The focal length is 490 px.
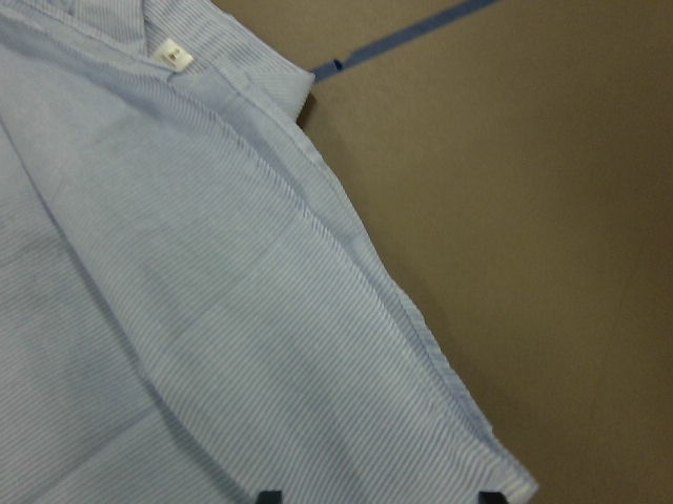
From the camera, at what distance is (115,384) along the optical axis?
24.1 cm

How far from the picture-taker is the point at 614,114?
27.6cm

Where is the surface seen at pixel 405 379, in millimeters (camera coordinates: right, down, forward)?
(30, 58, 216)

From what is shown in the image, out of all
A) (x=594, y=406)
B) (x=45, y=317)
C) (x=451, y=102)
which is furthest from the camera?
(x=451, y=102)

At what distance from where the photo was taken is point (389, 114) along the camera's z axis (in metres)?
0.286

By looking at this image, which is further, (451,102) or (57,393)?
(451,102)

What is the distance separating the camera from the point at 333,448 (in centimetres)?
21.1

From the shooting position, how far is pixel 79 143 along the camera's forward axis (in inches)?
10.22

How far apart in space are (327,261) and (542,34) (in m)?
0.194

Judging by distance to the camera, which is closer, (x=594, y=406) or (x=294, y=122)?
(x=594, y=406)

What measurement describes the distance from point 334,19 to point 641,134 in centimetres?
19.4

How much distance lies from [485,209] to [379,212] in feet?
0.190

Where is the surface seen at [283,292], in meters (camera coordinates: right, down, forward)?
(-0.027, 0.021, 0.241)

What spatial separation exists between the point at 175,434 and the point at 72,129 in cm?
17.1

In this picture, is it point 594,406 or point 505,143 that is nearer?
point 594,406

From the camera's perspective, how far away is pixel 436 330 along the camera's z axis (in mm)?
250

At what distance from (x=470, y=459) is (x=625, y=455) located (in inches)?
3.58

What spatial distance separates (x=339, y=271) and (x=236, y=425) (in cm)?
8.6

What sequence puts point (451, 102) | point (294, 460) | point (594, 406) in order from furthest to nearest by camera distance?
point (451, 102), point (594, 406), point (294, 460)

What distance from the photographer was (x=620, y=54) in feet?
0.939

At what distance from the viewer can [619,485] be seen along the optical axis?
225 millimetres

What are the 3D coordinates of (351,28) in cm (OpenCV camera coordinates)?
(0.9, -13.9, 30.4)

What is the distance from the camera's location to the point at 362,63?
11.68 inches
